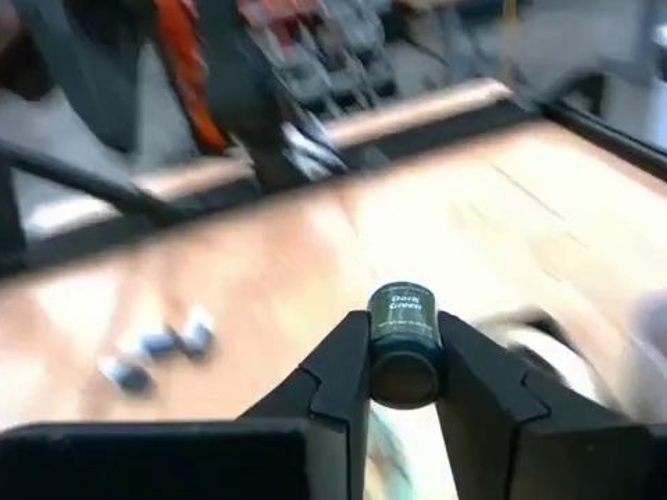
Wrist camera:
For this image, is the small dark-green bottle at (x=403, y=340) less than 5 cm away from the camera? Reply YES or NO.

NO

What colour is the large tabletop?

Light tan, like pale wood

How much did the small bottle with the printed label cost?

The photo doesn't show what the bottle cost, so I can't tell.

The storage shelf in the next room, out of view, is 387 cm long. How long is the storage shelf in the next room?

The storage shelf in the next room is 387 cm long.

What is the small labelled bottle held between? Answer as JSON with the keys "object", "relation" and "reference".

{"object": "small labelled bottle", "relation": "between", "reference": "gripper jaws"}

